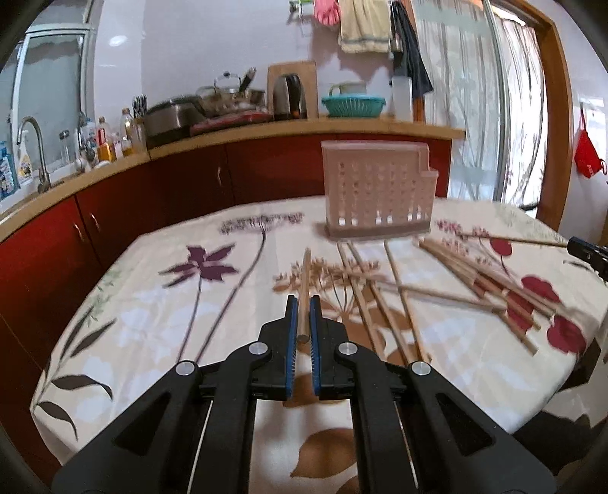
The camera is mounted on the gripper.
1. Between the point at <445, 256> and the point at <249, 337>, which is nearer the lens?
For the point at <249, 337> versus the point at <445, 256>, closer to the camera is the point at <249, 337>.
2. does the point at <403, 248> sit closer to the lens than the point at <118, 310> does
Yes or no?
no
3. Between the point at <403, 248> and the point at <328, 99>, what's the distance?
Measured point to point, the point at <403, 248> and the point at <328, 99> are 805 mm apart.
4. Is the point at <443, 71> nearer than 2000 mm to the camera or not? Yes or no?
yes
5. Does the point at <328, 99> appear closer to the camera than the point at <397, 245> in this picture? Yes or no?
no
